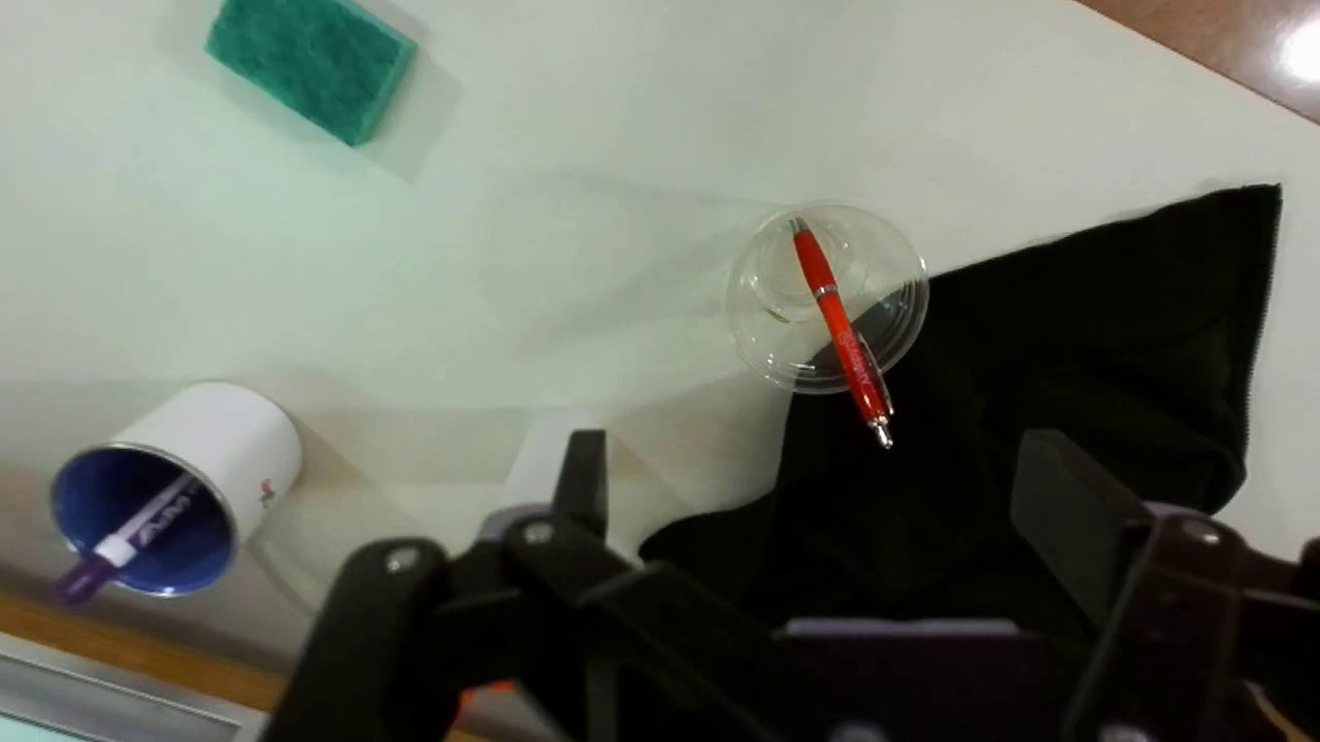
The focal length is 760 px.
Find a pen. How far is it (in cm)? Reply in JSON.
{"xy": [836, 319], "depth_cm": 39.0}
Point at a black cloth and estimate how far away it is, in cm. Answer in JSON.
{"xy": [1051, 357], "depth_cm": 42.5}
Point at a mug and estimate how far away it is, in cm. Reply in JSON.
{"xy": [240, 442], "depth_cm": 43.2}
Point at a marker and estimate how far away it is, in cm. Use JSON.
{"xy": [145, 535], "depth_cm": 39.8}
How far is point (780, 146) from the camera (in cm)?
39.7
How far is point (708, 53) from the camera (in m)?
0.379
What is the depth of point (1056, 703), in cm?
8.4
